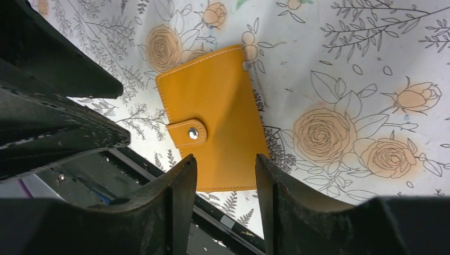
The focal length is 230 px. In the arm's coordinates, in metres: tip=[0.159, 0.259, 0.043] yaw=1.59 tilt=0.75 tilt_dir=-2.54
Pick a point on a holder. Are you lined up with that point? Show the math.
Holder: at (217, 122)
Where the gripper would land, going straight down: (240, 147)
Gap right in the image ~ -0.017 m
Gap up in the image ~ 0.017 m
Image right, in the arm's axes = (cos(yaw), sin(yaw)) = (cos(1.59), sin(1.59)) = (-0.019, 1.000)
Image up, in the arm's axes = (-sin(yaw), cos(yaw)) = (-1.000, -0.019)
Move = gap right * image right + gap up * image up = -0.017 * (-0.019, 1.000) + 0.017 * (-1.000, -0.019) = (-0.017, -0.017) m
Goal = tip + move = (0.159, 0.259) + (-0.017, -0.017) = (0.142, 0.242) m
Distance to move = sqrt((-0.017)**2 + (-0.017)**2) = 0.024 m
Lined up (within 0.02 m)? 0.024 >= 0.02, so no
